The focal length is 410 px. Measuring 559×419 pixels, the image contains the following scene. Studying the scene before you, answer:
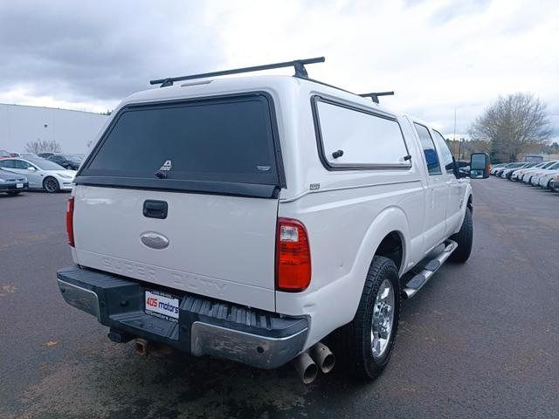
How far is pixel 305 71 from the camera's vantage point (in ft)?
9.14

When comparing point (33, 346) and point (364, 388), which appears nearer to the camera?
point (364, 388)

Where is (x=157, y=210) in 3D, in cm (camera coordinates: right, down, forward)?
(-76, 1, 259)

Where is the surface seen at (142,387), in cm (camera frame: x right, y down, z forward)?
(-98, 128, 298)

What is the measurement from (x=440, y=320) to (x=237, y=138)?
3011 millimetres

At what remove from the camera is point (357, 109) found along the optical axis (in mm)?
3160

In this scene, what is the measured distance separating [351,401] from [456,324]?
6.01 ft

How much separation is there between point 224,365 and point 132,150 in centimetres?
180

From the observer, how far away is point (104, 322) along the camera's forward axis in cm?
276

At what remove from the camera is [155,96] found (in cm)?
295

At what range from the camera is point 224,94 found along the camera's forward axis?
2602mm

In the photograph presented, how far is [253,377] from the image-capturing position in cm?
312

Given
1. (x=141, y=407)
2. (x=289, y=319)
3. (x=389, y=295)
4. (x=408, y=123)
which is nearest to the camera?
(x=289, y=319)

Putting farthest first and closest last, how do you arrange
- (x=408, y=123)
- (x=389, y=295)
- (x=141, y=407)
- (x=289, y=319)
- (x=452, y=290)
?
(x=452, y=290) > (x=408, y=123) > (x=389, y=295) > (x=141, y=407) > (x=289, y=319)

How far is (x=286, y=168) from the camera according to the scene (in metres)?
2.24

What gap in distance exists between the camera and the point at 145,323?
2.64 metres

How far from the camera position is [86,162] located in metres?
3.13

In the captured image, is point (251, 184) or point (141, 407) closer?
point (251, 184)

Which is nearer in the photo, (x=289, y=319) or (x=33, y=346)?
(x=289, y=319)

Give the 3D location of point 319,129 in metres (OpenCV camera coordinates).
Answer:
(0.24, -0.49, 2.53)

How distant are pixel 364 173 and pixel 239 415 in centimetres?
182

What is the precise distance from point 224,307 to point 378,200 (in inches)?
54.2

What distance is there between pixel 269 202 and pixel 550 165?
32149mm
